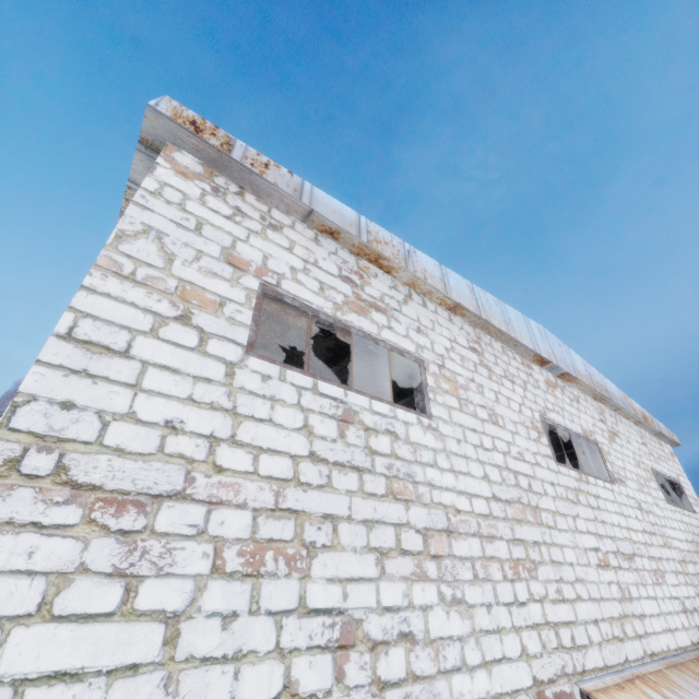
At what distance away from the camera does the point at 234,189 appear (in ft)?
15.5

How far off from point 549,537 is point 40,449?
6570 millimetres

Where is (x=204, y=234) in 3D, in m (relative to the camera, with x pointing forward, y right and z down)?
(4.04, -1.67, -1.33)

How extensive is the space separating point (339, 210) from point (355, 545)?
15.4 feet

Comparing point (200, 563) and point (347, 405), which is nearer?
point (200, 563)

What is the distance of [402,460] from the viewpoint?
4328 mm

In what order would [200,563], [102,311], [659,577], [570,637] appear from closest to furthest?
[200,563]
[102,311]
[570,637]
[659,577]

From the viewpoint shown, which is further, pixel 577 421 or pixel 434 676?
pixel 577 421

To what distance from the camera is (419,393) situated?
5363mm

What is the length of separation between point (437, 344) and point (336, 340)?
2889mm

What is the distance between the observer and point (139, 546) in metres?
2.40

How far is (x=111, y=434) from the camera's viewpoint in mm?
2602

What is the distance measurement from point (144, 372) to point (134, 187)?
3368 millimetres

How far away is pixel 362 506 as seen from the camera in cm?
366

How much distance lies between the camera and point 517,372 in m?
7.74

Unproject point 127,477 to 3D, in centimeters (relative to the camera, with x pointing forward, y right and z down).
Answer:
(254, -161, 93)

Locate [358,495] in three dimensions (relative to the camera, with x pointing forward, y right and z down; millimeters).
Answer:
(3697, 98, 1542)

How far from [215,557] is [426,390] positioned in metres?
3.62

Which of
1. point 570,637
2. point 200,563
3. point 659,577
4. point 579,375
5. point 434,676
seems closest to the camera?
point 200,563

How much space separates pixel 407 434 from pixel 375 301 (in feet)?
7.00

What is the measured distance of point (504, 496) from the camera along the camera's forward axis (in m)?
5.30

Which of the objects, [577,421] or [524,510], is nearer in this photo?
[524,510]

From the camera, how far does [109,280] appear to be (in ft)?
10.2
